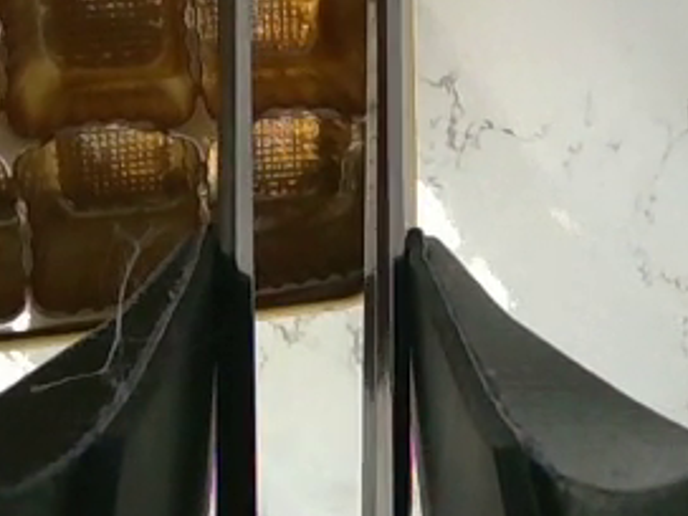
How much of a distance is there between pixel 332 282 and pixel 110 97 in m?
0.08

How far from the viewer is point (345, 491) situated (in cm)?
33.1

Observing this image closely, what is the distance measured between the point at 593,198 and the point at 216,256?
7.78 inches

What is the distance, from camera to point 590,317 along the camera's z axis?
32.5cm

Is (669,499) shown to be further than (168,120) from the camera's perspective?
No

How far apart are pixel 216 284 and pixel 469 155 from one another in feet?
0.56

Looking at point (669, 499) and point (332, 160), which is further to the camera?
point (332, 160)

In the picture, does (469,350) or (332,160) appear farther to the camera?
(332,160)

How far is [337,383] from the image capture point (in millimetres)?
315

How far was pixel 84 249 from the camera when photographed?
256 millimetres

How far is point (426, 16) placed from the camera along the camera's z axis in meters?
0.28

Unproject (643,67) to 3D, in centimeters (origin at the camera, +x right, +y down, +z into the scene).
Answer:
(9.1, -5.8, 29.6)

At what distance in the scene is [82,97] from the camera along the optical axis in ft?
0.84

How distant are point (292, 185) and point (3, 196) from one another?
0.08 m

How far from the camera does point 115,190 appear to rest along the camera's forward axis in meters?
0.27

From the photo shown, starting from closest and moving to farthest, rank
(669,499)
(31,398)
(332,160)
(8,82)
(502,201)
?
1. (669,499)
2. (31,398)
3. (8,82)
4. (332,160)
5. (502,201)

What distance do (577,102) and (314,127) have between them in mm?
84

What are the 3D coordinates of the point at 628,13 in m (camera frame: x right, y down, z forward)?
(0.085, -0.073, 0.289)

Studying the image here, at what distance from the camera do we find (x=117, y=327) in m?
0.11

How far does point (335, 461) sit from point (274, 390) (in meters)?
0.03

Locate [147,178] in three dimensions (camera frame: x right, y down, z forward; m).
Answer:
(-0.054, -0.022, 0.269)

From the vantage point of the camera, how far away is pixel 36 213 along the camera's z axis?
263 mm

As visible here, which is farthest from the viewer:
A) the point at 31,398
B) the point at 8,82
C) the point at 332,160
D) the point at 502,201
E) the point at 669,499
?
the point at 502,201
